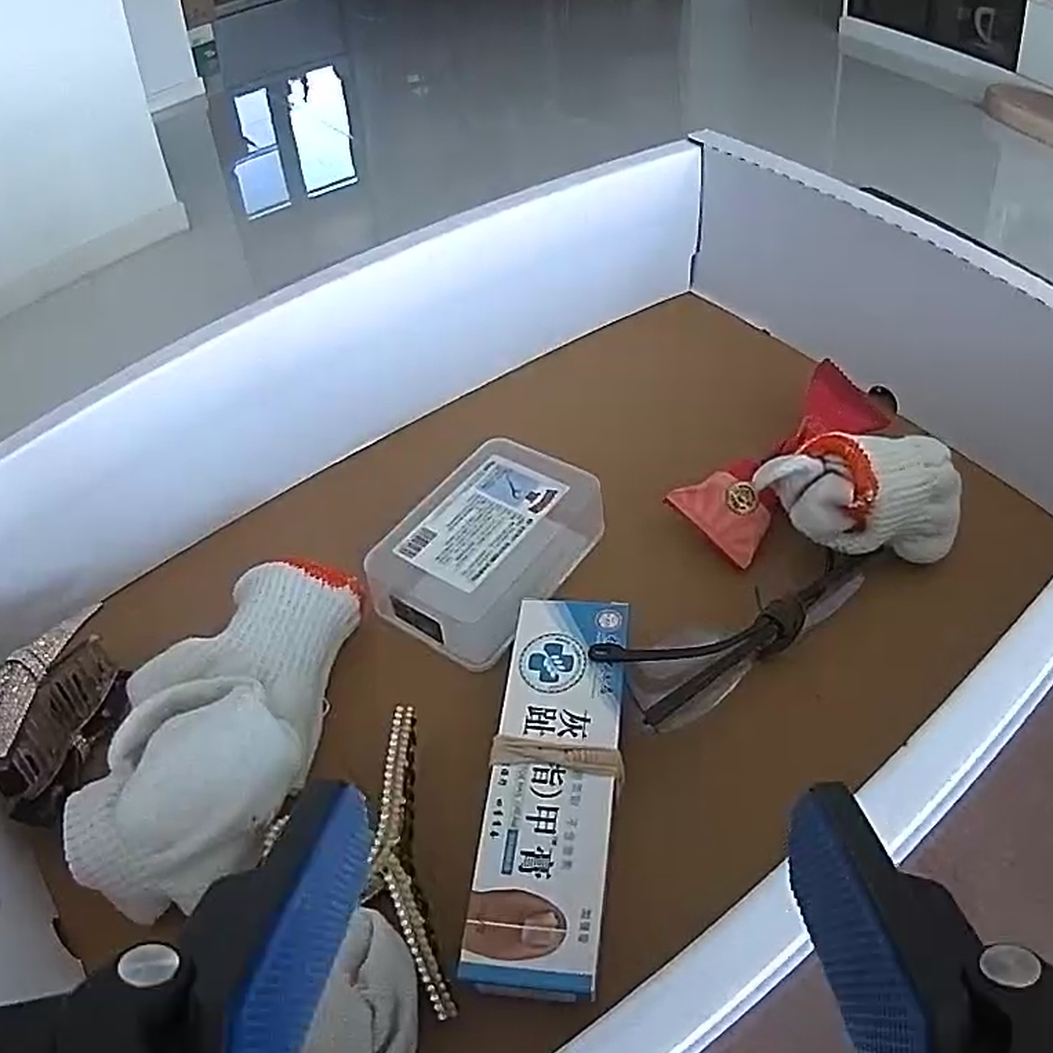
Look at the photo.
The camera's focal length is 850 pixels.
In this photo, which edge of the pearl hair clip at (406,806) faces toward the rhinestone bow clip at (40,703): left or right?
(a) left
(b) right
(a) left
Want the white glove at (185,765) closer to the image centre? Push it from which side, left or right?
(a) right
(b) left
(b) left
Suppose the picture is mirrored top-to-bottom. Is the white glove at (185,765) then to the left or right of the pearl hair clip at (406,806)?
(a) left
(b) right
(a) left
